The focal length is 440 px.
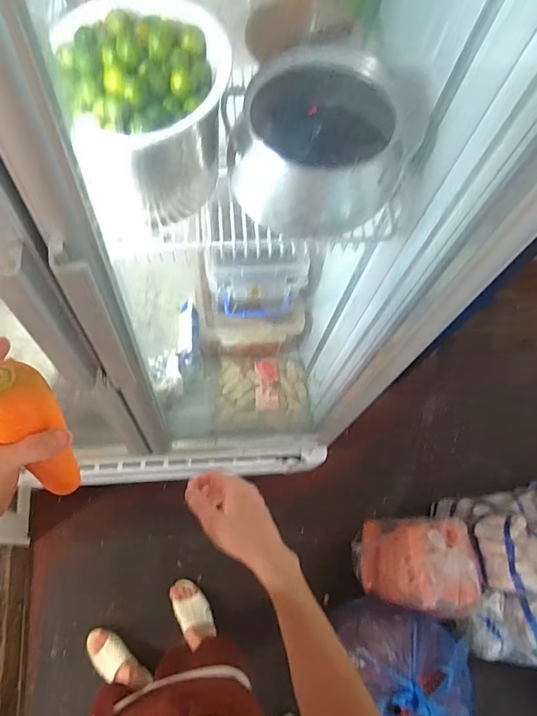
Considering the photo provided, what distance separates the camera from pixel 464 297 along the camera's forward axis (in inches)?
22.09

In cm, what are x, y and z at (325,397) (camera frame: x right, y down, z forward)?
(12.2, 9.9, 101.7)

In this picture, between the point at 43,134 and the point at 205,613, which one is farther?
the point at 205,613

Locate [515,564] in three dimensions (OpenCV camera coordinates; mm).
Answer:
(674, 577, 1223)

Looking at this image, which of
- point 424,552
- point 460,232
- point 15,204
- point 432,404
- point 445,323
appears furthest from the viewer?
point 432,404

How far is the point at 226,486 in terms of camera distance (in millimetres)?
499

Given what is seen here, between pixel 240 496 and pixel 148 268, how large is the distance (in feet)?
3.025

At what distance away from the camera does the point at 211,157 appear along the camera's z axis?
57.7cm

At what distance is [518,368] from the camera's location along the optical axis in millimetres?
1650

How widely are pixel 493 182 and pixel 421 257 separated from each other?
0.124m

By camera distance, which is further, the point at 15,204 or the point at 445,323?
the point at 445,323

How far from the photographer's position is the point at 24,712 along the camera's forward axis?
1.114m

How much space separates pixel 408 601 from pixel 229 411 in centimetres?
76.9

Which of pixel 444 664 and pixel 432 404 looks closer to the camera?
pixel 444 664

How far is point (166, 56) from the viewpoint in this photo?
52.4 cm

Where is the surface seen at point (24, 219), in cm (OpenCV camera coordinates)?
(-19.6, -10.8, 35.6)

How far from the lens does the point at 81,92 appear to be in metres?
0.501

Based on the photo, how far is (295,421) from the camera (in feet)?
3.673

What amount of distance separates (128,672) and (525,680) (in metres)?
1.293

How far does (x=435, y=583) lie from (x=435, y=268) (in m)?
0.985

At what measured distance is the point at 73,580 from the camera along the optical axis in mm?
1323

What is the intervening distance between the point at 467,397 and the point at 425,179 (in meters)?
1.306

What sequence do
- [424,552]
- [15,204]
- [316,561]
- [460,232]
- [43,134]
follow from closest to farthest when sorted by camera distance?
[43,134]
[15,204]
[460,232]
[424,552]
[316,561]
